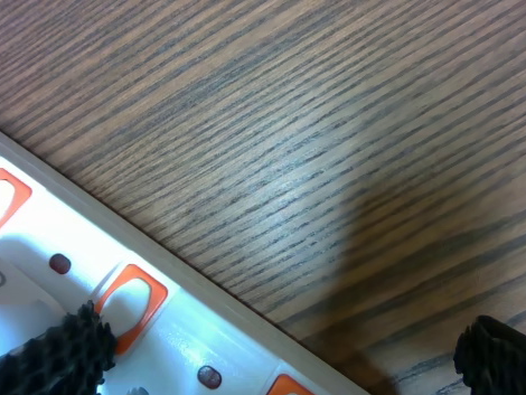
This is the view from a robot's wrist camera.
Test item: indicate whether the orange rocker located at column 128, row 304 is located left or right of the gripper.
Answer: left
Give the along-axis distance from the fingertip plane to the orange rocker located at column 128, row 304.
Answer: approx. 0.007 metres
